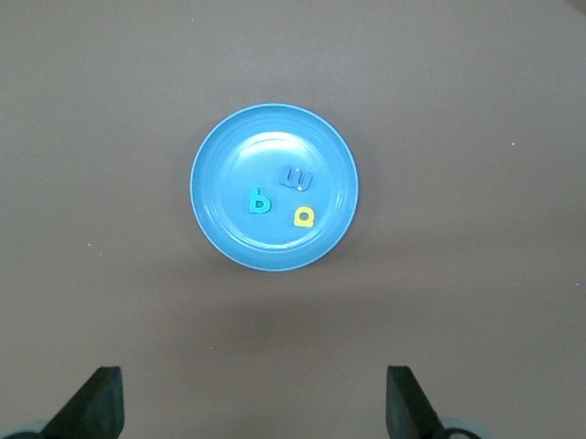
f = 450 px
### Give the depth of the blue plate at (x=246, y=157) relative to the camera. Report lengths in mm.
539 mm

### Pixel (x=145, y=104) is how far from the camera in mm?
533 mm

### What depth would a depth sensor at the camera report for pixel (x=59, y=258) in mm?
560 mm

